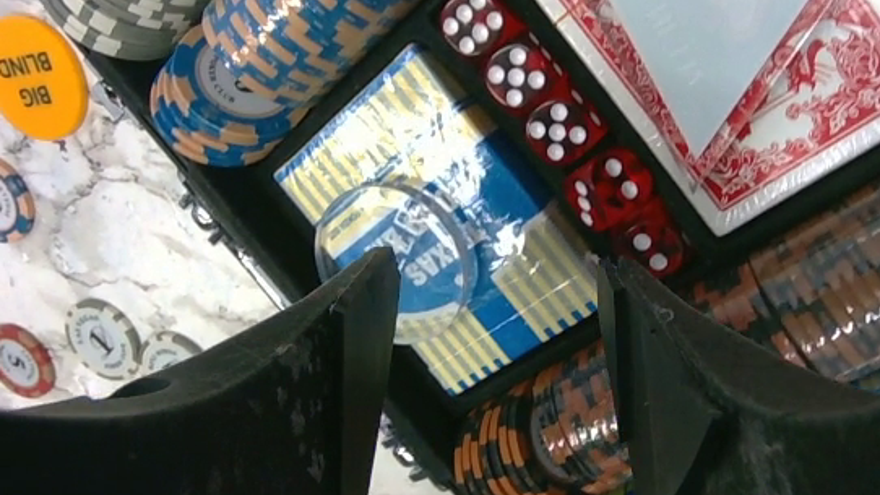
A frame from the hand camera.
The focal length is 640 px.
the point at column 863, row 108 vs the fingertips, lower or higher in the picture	Higher
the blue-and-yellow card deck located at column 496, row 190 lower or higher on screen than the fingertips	Higher
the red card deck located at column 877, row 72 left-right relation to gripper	Right
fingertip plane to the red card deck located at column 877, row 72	32mm
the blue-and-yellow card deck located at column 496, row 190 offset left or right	2mm to the left
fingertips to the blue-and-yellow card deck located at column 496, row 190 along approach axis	33mm
